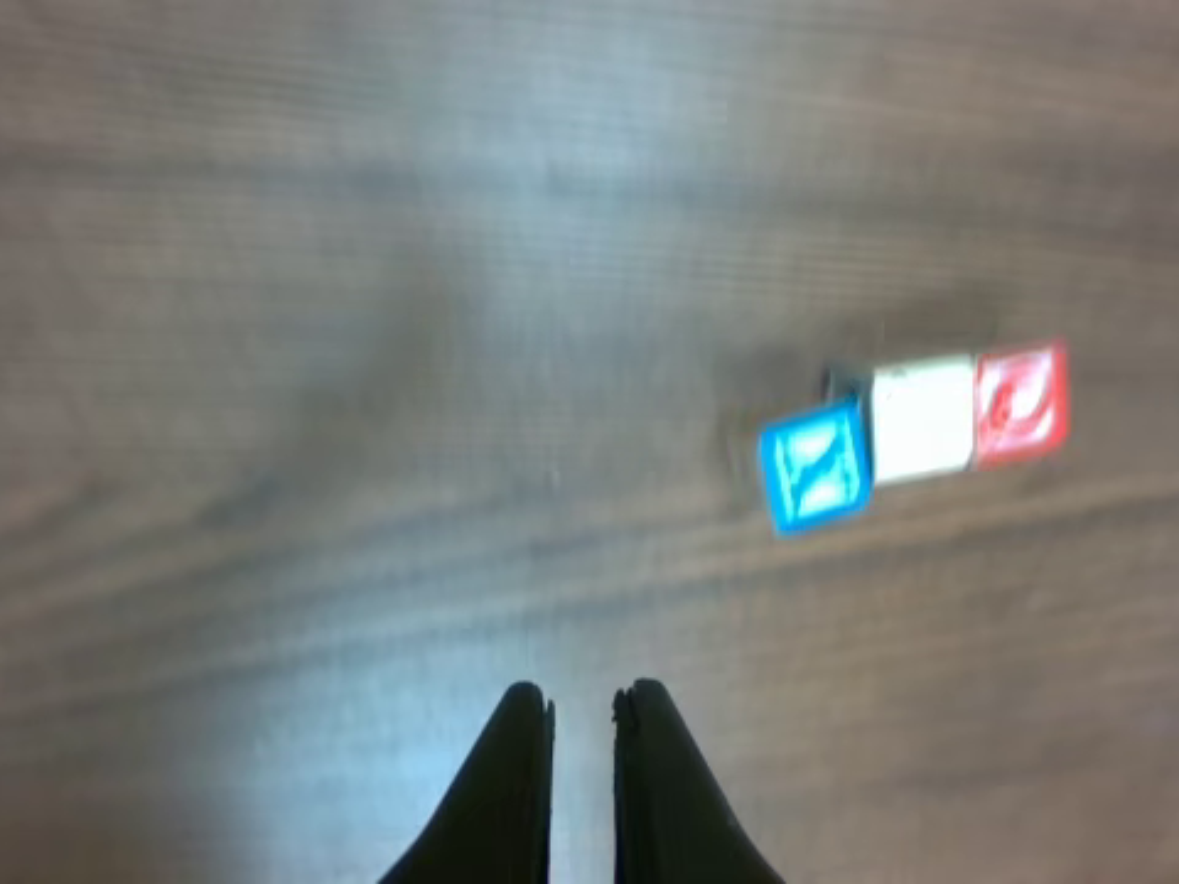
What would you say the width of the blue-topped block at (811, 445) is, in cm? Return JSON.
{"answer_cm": 3.1}
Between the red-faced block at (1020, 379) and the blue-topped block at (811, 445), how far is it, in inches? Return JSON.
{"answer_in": 2.6}
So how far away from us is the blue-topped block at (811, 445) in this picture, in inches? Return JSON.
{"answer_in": 9.0}
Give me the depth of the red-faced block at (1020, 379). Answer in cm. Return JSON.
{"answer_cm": 23.5}
